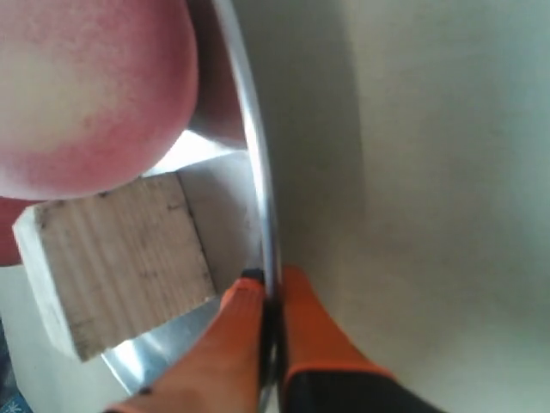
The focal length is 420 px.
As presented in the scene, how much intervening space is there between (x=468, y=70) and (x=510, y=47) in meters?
0.01

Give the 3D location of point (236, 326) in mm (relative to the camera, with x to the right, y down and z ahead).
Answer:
(-7, 27, 85)

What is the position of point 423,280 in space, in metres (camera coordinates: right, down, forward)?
(0.044, 0.027, 0.126)

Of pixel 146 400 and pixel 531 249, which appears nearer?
pixel 146 400

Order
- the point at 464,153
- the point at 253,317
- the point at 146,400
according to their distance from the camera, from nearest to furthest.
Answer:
the point at 146,400 < the point at 253,317 < the point at 464,153

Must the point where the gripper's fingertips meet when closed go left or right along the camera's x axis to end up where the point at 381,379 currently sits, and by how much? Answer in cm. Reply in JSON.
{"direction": "right", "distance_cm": 1.8}

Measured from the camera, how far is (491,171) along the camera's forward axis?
0.11m

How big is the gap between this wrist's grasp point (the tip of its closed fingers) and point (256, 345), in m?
0.04

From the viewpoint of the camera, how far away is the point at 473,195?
11.1 cm

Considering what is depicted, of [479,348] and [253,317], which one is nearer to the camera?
[253,317]

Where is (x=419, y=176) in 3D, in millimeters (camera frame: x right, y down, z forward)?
(41, -4, 120)

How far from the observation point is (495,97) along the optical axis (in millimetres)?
103

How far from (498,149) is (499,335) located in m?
0.05

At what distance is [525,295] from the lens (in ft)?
0.35

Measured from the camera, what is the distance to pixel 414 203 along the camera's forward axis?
0.12m

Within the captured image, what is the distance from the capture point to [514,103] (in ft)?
0.33

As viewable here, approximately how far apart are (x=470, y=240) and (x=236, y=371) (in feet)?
0.25

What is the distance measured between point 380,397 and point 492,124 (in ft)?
0.24

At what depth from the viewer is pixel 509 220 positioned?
10.6 centimetres

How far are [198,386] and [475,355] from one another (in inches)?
3.52

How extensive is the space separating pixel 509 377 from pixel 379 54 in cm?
9.5

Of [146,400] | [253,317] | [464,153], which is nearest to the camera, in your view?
[146,400]

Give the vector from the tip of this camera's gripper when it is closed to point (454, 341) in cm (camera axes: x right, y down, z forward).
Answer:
(5.3, 1.2, 0.3)

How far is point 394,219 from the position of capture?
0.422 feet

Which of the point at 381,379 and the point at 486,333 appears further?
the point at 486,333

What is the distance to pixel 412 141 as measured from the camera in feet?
0.39
